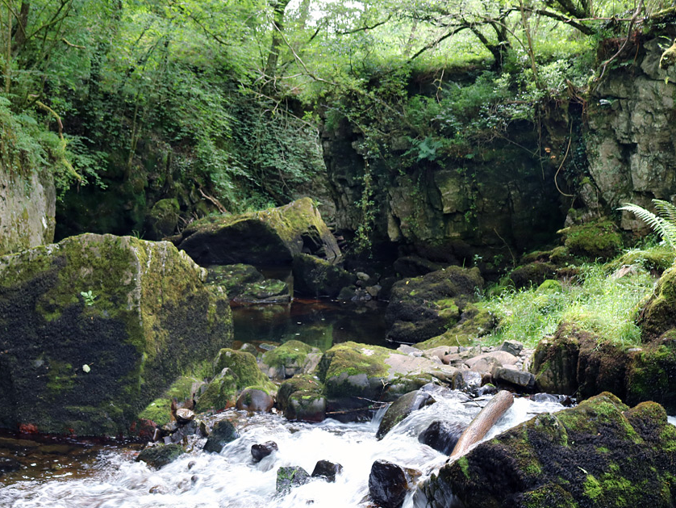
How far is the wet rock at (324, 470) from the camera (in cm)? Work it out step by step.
Edges: (315, 465), (340, 473)
True span ≈ 23.3 cm
Span in the image = √((340 - 315)² + (473 - 465)²) = 26 px
Focal length ≈ 560 px
Depth = focal length · true span / span in the image = 560 · 23.3 / 26 = 501.8 cm
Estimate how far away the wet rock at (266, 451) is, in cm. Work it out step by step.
Edges: (252, 457), (275, 442)
True span ≈ 27.0 cm
Span in the image = √((275 - 252)² + (457 - 442)²) = 27 px
Depth = focal length · true span / span in the image = 560 · 27.0 / 27 = 560.0 cm
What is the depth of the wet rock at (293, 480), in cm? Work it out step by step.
Edges: (277, 476), (310, 476)
True span ≈ 29.5 cm
Span in the image = 310 - 277 = 33 px
Depth = focal length · true span / span in the image = 560 · 29.5 / 33 = 500.6 cm
